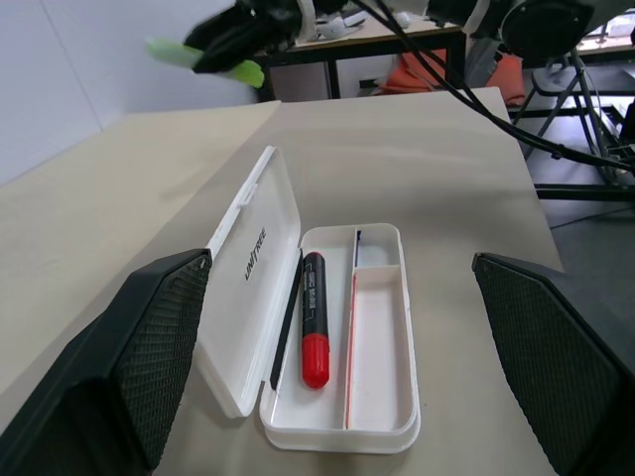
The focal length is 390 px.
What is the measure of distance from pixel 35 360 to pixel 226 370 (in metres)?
0.192

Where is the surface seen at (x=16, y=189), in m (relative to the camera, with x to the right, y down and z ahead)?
(-0.472, -0.078, 0.605)

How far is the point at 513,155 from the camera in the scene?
1.457 feet

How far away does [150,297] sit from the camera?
0.227 ft

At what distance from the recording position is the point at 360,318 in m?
0.268

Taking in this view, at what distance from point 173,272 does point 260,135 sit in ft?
1.950

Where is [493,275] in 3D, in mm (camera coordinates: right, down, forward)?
(42, 9, 94)

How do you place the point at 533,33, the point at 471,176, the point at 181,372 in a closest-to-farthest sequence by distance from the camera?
the point at 181,372 → the point at 533,33 → the point at 471,176

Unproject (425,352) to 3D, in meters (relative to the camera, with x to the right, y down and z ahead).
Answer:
(0.065, 0.069, 0.238)

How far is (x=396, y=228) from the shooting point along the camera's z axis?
337 mm

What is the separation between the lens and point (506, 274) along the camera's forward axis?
87mm

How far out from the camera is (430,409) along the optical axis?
0.207 meters

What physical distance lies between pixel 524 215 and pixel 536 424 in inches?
12.18

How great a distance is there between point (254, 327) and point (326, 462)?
0.286ft

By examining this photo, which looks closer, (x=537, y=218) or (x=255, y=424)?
(x=255, y=424)

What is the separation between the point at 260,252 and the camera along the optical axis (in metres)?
0.260

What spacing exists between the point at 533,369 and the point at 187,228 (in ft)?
1.278

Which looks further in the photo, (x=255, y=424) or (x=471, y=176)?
(x=471, y=176)

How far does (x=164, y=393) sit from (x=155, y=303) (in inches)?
0.67

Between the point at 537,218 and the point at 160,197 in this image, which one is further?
the point at 160,197

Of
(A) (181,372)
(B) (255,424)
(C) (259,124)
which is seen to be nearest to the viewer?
(A) (181,372)

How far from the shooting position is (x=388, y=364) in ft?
0.768

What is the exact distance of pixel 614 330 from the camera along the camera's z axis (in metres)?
0.062
